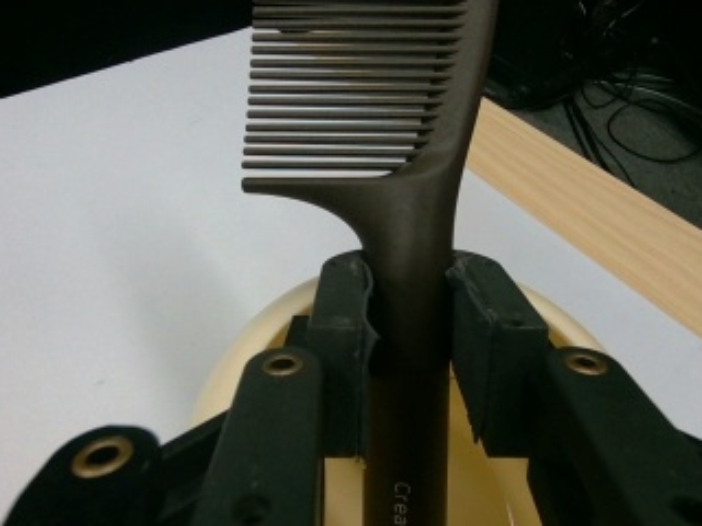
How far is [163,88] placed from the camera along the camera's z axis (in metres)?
0.348

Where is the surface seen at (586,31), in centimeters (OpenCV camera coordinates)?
(70.7, -69.3, 139.3)

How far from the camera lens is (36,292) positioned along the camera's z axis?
235 mm

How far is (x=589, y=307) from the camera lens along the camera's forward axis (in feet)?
0.747

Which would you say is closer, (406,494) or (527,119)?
(406,494)

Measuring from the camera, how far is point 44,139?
311mm

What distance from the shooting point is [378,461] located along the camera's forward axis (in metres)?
0.090

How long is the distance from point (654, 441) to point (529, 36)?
5.112 feet

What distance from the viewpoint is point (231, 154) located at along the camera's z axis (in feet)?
0.990

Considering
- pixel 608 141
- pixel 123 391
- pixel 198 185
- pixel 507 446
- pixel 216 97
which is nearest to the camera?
pixel 507 446

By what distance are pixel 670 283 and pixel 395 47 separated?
0.251 m

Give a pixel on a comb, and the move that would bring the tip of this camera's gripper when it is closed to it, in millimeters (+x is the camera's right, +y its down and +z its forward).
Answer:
(402,165), offset (-4, -24, -28)

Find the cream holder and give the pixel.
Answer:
(233,371)

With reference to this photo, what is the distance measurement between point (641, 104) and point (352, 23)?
5.637 ft

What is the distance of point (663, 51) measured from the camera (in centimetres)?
146.5

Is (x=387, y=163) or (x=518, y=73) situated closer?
(x=387, y=163)

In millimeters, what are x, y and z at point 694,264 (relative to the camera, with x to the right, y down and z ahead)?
(200, 1, 269)

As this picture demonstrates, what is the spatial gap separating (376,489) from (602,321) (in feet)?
0.579

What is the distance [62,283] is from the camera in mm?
238
